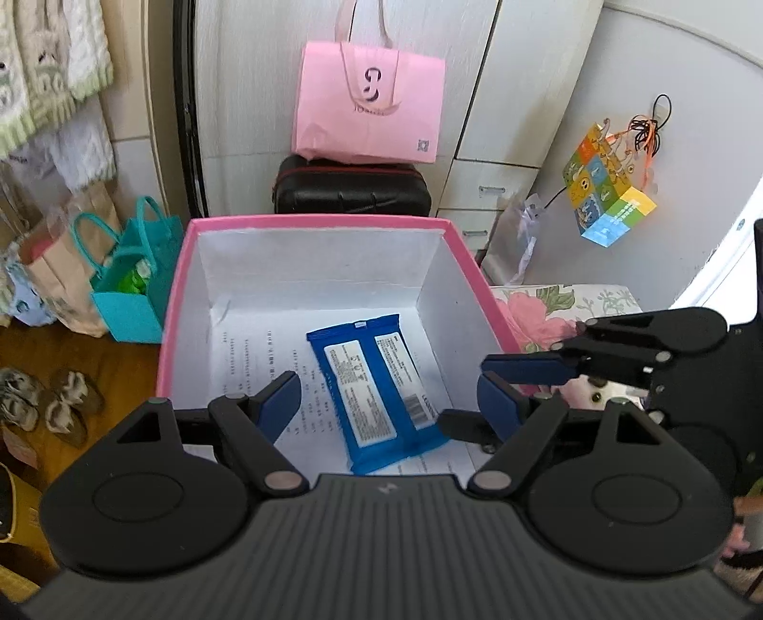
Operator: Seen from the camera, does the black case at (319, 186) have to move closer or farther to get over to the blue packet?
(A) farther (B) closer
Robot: B
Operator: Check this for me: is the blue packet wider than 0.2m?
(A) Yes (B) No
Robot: B
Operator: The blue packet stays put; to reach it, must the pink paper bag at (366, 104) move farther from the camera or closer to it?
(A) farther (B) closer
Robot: B
